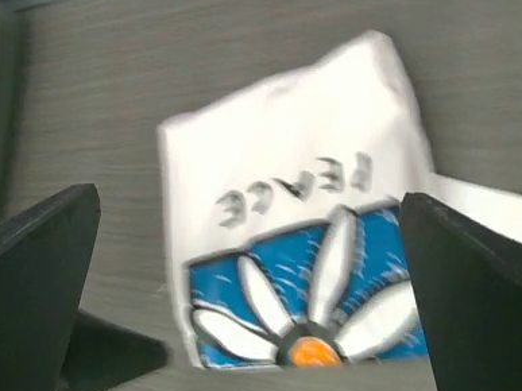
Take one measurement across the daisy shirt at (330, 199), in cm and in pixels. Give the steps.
Actual span ≈ 23.5 cm
Edge pixels: (276, 75), (400, 358)
Apparent span = √((400 − 276)² + (358 − 75)²) = 309 px
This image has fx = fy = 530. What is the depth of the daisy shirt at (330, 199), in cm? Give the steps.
Depth = focal length × actual span ÷ apparent span = 530 × 23.5 ÷ 309 = 40.3 cm
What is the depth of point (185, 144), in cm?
46.7
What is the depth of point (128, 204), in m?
0.544
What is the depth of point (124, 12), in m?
0.590
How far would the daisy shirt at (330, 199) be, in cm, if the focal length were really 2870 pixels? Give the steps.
Depth = focal length × actual span ÷ apparent span = 2870 × 23.5 ÷ 309 = 218.3 cm
